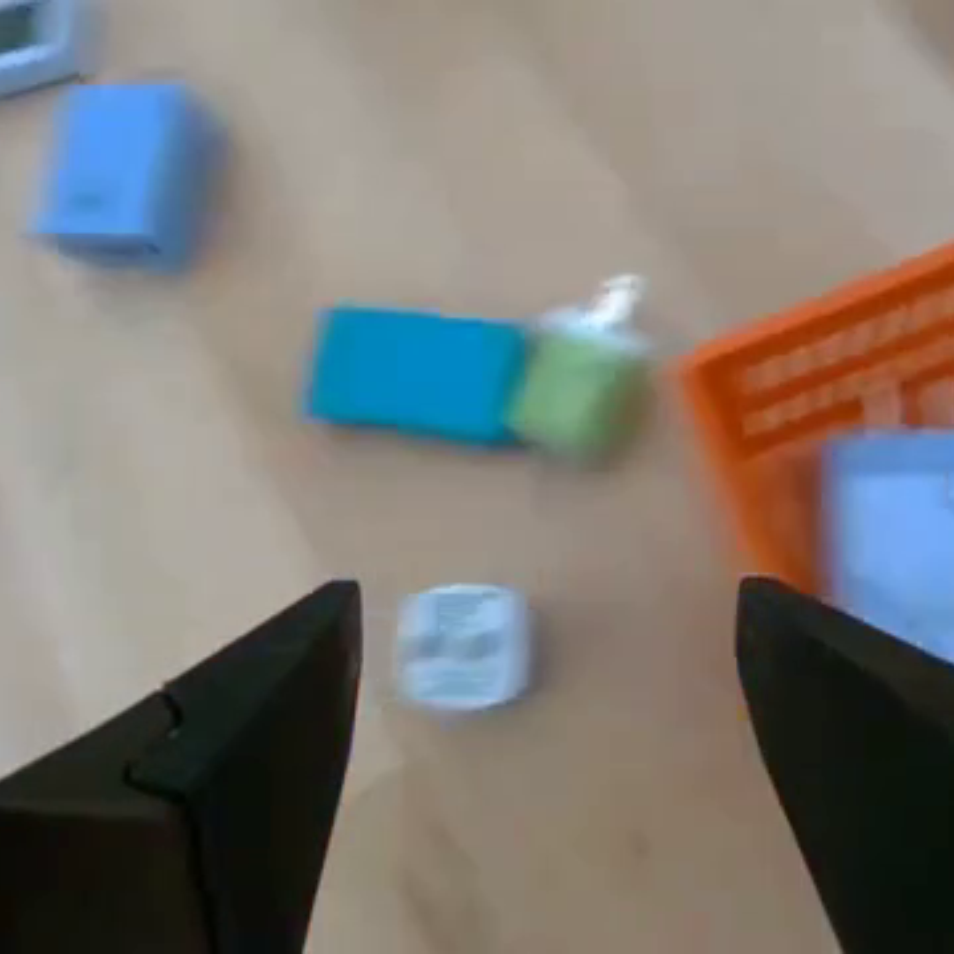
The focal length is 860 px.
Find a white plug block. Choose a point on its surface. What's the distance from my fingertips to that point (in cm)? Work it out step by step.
Where the fingertips would meet: at (562, 618), depth ~ 10.9 cm
White plug block: at (462, 650), depth ~ 21.2 cm
Ahead = object depth - fingertip depth = 21.2 - 10.9 = 10.3 cm
Right of the fingertips ~ -1.5 cm
Down from the fingertips ~ 2.5 cm
Straight-line distance = sqrt(ahead**2 + right**2 + down**2) = sqrt(10.3**2 + (-1.5)**2 + 2.5**2) = 10.7 cm
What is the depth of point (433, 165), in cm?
28.3
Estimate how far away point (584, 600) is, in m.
0.240
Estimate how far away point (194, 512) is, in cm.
27.8
